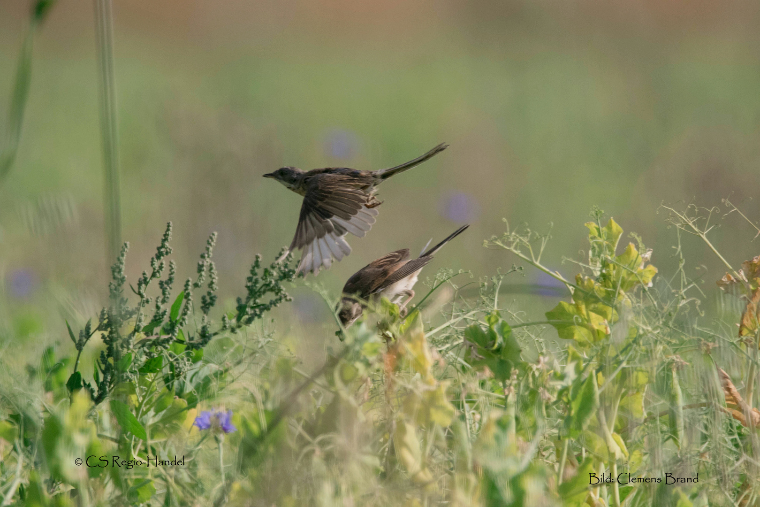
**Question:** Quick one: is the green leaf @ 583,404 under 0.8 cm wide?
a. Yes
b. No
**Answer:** b

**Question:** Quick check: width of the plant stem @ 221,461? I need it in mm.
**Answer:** 3 mm

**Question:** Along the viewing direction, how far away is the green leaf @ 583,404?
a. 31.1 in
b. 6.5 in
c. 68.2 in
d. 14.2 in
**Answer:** a

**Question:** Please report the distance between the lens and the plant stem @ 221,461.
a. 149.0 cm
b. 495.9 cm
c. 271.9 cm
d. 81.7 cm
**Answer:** d

